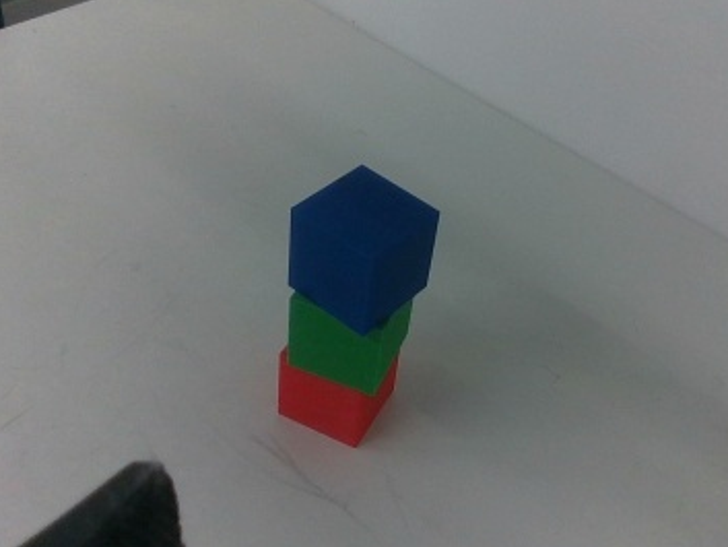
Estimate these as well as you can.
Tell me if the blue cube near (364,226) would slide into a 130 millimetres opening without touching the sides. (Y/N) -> Y
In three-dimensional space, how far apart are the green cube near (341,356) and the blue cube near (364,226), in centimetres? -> about 8.1 centimetres
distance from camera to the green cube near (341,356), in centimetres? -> about 47.6 centimetres
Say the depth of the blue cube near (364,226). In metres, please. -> about 0.427 metres
